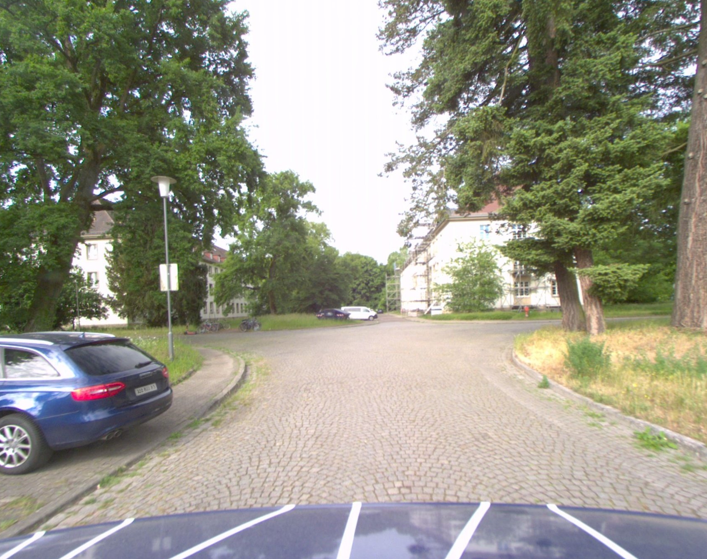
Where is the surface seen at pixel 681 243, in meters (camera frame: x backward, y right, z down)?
(-10.85, 9.37, -0.99)

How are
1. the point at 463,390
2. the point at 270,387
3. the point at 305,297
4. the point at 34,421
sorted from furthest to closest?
1. the point at 305,297
2. the point at 270,387
3. the point at 463,390
4. the point at 34,421

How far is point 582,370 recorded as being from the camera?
666 centimetres

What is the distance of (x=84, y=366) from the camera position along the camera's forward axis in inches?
206

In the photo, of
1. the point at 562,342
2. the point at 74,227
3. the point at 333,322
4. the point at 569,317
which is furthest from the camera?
the point at 333,322

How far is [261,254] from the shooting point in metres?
50.4

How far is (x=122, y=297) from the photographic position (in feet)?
119

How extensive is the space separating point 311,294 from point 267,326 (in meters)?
30.9

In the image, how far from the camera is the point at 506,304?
45329 millimetres

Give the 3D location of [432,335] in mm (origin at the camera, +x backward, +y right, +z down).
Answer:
(-21269, 4516, 3171)

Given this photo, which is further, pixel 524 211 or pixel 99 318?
pixel 99 318

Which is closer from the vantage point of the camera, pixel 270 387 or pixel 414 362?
pixel 270 387

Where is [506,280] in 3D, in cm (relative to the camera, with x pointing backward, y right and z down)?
(-4555, 1848, 24)

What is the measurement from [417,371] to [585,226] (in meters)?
6.07

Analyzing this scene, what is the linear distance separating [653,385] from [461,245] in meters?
35.4

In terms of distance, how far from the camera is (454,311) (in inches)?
1791

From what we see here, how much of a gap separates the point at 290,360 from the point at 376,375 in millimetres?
4343

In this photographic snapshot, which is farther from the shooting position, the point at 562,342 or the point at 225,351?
the point at 225,351

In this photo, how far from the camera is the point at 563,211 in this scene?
35.8 ft

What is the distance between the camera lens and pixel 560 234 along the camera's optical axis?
419 inches

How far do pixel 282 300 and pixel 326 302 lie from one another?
1392 cm

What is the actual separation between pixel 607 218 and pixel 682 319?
4.18 meters

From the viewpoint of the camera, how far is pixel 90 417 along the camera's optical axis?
12.9ft
